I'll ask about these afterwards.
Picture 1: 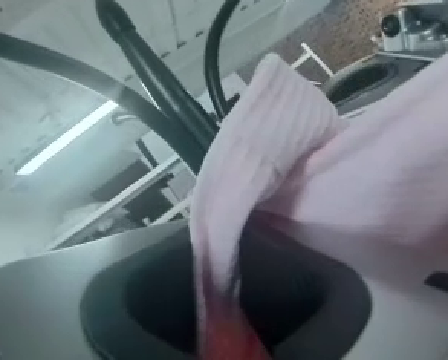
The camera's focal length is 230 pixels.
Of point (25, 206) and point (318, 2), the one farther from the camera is point (318, 2).
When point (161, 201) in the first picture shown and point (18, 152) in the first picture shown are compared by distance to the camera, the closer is point (18, 152) in the first picture shown.
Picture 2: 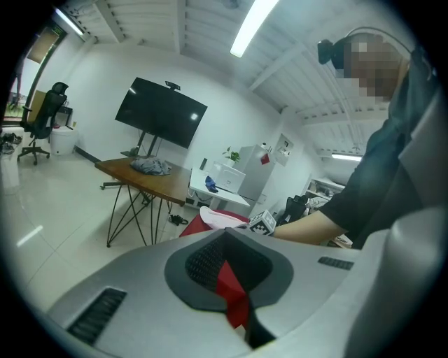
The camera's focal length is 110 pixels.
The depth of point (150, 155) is 1.32m.
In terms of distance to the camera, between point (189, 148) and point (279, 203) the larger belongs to point (279, 203).
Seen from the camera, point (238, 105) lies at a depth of 1.79m.
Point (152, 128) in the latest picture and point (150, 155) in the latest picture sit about 0.39m from each other.
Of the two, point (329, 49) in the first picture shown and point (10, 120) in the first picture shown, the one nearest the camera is point (10, 120) in the first picture shown.
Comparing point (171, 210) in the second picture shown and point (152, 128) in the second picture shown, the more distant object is point (171, 210) in the second picture shown.
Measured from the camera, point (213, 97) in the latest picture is 1.64m away.
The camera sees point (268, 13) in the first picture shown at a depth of 2.57m.
